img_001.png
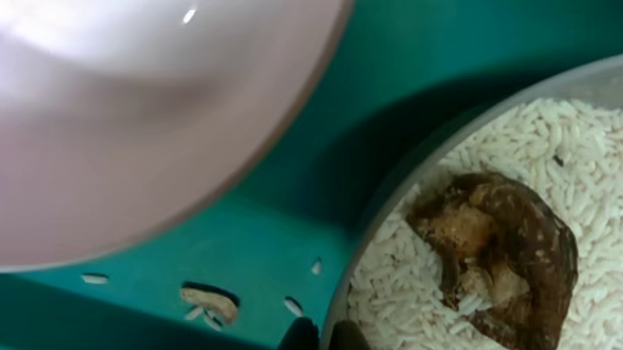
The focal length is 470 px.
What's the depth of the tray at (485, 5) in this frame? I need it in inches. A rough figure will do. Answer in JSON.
{"value_in": 4}
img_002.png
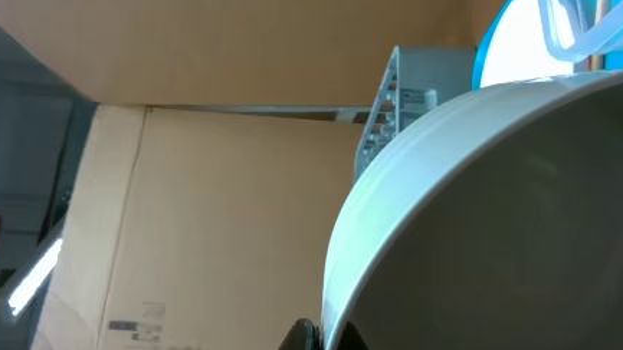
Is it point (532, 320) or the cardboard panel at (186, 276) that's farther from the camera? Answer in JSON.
{"value": "cardboard panel at (186, 276)"}
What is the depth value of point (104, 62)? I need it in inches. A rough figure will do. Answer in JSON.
{"value_in": 37}
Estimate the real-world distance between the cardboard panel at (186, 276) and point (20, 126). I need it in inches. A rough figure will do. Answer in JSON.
{"value_in": 118}
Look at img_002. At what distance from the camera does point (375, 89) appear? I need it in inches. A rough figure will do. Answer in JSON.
{"value_in": 40}
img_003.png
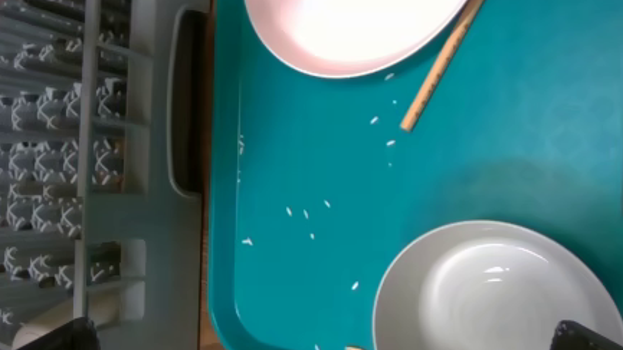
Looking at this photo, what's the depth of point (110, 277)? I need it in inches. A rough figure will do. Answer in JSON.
{"value_in": 13}
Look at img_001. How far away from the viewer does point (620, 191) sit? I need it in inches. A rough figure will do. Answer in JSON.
{"value_in": 4}
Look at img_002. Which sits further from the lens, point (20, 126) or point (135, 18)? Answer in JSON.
{"value": "point (20, 126)"}
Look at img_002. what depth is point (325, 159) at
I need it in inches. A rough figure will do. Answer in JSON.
{"value_in": 48}
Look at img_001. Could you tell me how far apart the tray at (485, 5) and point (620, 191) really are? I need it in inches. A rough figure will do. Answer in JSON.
{"value_in": 2}
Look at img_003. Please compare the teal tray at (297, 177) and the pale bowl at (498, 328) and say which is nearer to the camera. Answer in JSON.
{"value": "pale bowl"}
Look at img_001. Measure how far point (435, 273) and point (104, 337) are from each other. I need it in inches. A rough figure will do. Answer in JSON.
{"value_in": 3}
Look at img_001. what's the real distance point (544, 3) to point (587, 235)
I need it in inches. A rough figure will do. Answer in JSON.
{"value_in": 2}
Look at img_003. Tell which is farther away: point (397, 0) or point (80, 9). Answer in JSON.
{"value": "point (80, 9)"}
